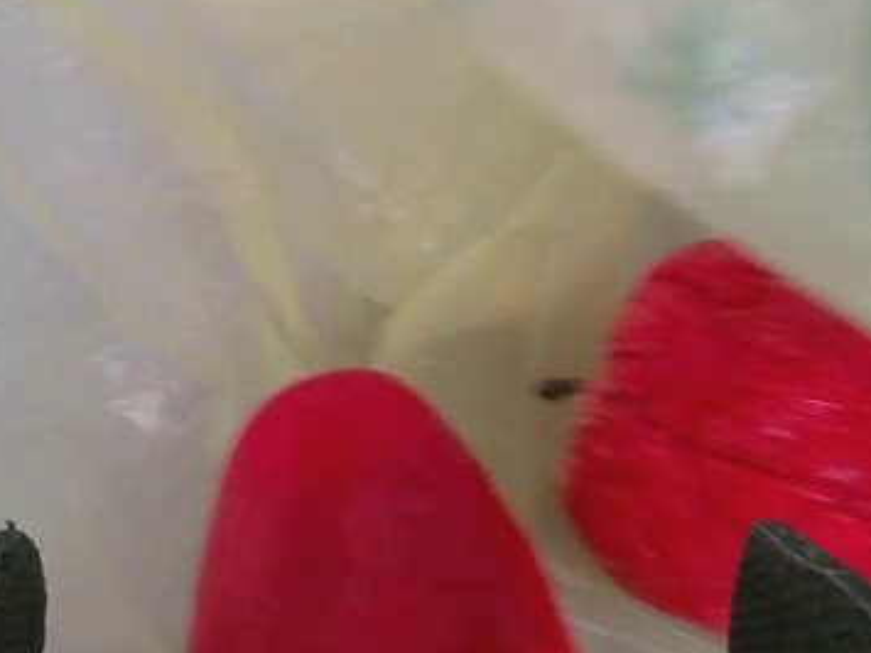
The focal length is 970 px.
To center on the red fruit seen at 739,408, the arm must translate right.
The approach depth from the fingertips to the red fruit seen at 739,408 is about 4.6cm.
